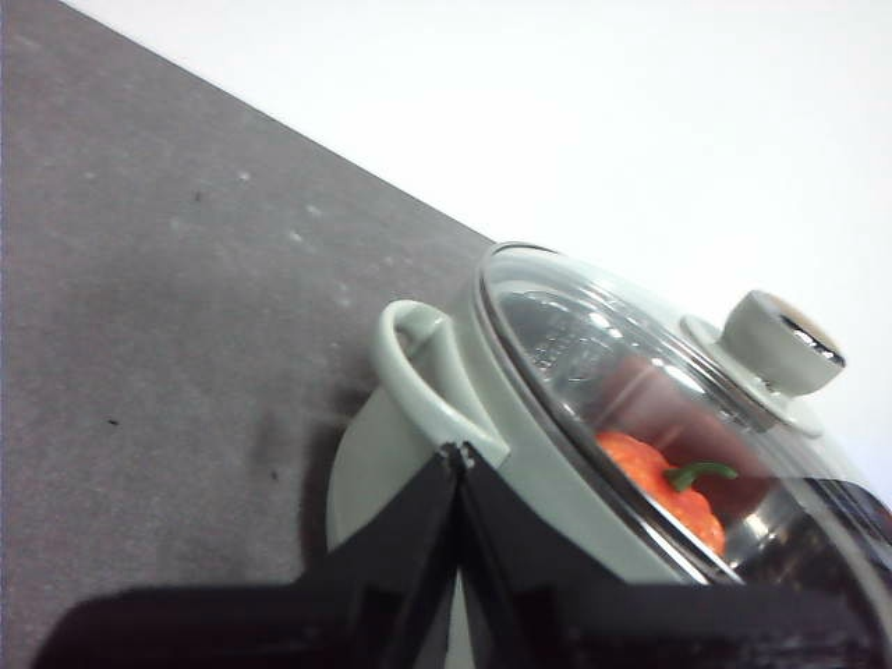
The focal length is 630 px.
<question>Which way and how far, on each of its three axes, should the hand travel to reach the pumpkin located at (662, 481)?</question>
<answer>Right: 98mm; down: 100mm; forward: 145mm</answer>
<question>In this picture, the steamer located at (420, 420) is left of the gripper or right?</question>
<answer>Left</answer>
<question>What's the distance from my viewpoint to the steamer located at (420, 420)?</question>
<answer>194mm</answer>
